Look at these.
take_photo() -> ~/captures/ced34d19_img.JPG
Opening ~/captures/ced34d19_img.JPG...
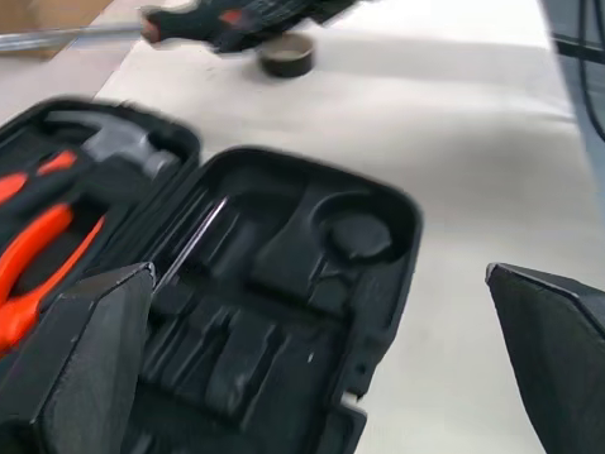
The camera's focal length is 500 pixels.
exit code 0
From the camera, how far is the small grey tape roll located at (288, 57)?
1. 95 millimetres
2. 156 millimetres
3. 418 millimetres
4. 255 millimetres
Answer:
3. 418 millimetres
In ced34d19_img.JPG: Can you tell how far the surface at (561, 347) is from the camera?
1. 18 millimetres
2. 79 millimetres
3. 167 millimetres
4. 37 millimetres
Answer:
2. 79 millimetres
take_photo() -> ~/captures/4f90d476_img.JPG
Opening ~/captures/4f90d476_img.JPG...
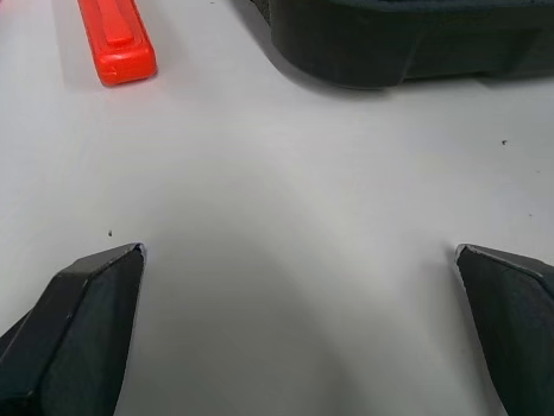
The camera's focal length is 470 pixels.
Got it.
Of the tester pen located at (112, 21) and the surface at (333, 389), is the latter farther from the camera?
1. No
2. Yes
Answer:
1. No
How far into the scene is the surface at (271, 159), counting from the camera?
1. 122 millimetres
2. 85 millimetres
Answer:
1. 122 millimetres
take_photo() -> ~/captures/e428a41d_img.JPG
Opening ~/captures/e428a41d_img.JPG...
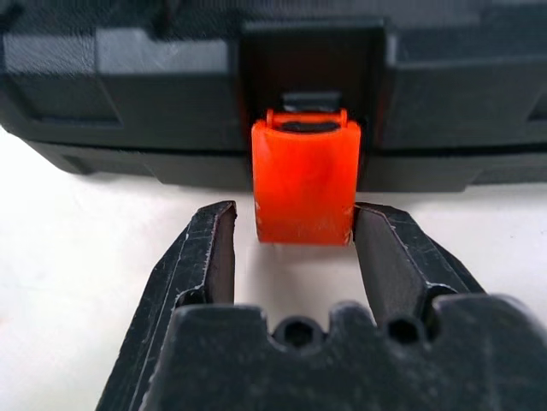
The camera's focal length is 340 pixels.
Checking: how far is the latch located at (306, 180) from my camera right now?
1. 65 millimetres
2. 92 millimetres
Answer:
2. 92 millimetres
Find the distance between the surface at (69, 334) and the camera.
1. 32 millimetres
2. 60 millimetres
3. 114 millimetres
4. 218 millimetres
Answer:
3. 114 millimetres
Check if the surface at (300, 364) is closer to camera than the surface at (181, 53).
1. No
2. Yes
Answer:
2. Yes
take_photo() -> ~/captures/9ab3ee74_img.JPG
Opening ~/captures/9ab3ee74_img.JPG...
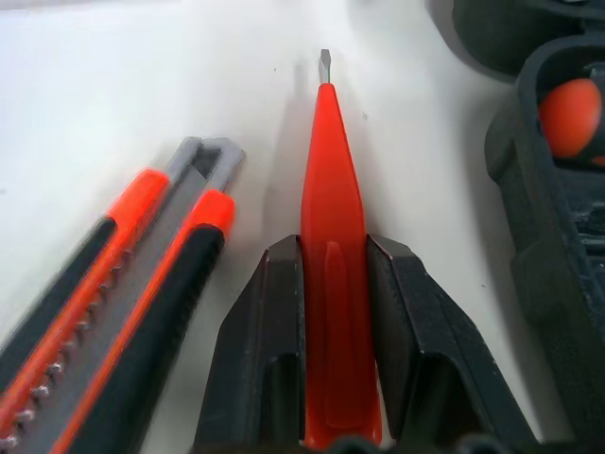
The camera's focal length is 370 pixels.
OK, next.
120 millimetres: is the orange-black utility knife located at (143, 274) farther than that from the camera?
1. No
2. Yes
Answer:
1. No
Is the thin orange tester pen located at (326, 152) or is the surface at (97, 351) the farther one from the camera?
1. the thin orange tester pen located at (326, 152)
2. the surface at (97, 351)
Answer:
1. the thin orange tester pen located at (326, 152)
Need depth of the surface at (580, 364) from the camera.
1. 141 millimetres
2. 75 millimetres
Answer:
2. 75 millimetres
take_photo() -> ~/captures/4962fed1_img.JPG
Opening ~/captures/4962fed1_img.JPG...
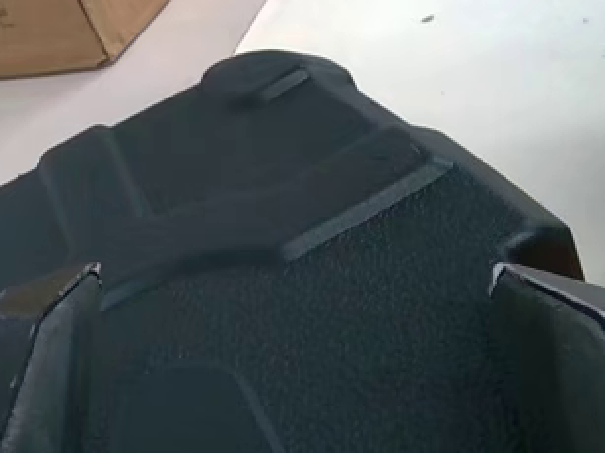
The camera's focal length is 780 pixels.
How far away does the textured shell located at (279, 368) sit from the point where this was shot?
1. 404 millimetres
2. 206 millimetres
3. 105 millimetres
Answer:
3. 105 millimetres
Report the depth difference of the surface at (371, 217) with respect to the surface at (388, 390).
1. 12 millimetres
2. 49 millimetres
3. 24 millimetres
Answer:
3. 24 millimetres
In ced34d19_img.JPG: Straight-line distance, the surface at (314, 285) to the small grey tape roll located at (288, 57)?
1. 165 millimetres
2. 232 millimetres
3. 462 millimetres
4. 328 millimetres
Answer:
2. 232 millimetres
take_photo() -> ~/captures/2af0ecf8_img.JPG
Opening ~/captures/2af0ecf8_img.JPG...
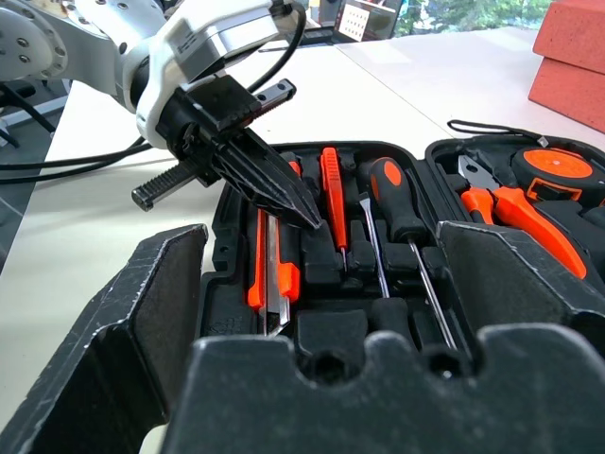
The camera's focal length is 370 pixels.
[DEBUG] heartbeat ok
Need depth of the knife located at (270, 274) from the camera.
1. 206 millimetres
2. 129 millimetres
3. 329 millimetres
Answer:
1. 206 millimetres
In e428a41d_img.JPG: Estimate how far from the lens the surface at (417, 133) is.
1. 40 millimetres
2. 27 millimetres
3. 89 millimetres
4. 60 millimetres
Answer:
3. 89 millimetres
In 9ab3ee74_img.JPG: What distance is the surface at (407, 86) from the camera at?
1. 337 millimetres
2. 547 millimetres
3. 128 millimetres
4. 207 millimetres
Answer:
3. 128 millimetres
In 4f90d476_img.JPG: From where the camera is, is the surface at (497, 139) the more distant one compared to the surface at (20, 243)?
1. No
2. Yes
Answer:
2. Yes
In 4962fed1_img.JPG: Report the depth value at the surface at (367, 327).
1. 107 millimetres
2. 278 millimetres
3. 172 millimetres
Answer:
1. 107 millimetres
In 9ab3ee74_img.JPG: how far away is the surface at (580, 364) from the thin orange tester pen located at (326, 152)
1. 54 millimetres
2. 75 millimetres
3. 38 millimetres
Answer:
2. 75 millimetres
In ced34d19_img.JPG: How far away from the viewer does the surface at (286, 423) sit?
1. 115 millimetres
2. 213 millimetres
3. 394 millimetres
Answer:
2. 213 millimetres
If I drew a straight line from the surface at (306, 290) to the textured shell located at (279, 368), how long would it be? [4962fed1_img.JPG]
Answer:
14 millimetres.
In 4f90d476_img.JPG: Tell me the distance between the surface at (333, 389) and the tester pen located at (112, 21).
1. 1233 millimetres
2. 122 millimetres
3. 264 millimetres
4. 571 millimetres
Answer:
2. 122 millimetres
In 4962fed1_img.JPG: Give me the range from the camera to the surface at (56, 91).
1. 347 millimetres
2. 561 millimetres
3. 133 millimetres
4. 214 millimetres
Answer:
1. 347 millimetres
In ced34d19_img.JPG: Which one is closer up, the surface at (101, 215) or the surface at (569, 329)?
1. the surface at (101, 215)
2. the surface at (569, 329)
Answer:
2. the surface at (569, 329)
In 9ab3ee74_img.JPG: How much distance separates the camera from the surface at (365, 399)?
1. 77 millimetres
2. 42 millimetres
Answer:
1. 77 millimetres
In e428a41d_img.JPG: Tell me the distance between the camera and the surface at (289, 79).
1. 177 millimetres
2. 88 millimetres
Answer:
2. 88 millimetres
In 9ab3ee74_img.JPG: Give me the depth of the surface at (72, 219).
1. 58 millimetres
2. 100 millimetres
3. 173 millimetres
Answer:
2. 100 millimetres
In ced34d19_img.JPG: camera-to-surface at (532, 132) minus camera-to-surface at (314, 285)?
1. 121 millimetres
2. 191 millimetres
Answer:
1. 121 millimetres
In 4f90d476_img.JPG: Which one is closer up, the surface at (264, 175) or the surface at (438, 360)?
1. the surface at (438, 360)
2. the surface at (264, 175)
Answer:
1. the surface at (438, 360)
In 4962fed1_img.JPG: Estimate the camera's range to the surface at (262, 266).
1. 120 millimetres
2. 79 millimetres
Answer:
1. 120 millimetres
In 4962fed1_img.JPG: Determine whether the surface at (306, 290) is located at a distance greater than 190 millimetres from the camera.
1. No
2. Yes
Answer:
1. No
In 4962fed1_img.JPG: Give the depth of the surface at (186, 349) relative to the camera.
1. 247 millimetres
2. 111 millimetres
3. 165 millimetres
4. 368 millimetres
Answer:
2. 111 millimetres
